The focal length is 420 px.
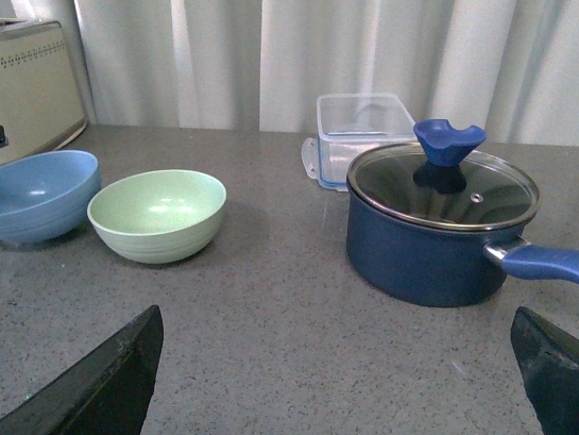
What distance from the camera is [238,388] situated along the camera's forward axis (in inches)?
11.86

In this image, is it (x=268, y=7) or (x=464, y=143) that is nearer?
(x=464, y=143)

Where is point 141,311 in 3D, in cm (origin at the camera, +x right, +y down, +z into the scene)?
(-12.9, 8.2, 37.1)

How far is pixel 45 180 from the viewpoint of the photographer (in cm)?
50.7

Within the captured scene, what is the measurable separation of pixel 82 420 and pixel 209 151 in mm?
646

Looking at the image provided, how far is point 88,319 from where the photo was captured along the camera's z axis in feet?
1.19

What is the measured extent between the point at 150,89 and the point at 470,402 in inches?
28.47

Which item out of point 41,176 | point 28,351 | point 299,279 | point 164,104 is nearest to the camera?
point 28,351

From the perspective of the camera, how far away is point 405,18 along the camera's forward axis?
65.6 centimetres

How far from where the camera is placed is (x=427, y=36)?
0.69m

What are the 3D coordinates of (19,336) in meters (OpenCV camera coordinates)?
(-0.221, 0.098, 0.345)

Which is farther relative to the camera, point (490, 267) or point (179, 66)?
point (179, 66)

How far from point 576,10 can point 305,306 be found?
623mm

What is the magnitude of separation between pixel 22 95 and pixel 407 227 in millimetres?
577

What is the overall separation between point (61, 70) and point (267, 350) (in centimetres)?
61.6

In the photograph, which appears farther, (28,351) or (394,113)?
(394,113)

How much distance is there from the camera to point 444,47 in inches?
27.11

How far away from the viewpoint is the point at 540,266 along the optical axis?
0.29 meters

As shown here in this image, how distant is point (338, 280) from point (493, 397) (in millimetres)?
163

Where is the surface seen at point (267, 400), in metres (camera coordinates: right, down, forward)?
(-0.015, 0.128, 0.293)

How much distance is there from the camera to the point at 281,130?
2.528ft

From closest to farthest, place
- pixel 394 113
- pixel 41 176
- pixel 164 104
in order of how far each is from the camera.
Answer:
1. pixel 41 176
2. pixel 394 113
3. pixel 164 104

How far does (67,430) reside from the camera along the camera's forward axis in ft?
0.21
